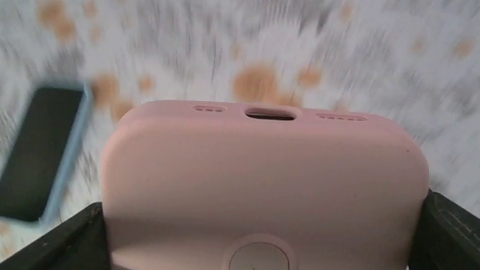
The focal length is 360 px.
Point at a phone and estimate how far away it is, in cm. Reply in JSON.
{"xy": [27, 196], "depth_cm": 35.7}
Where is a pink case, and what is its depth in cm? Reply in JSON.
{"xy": [224, 180], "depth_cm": 7.7}
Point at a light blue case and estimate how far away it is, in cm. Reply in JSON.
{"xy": [71, 152], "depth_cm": 36.9}
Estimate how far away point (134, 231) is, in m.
0.080
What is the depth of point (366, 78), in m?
0.346
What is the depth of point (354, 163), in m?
0.077
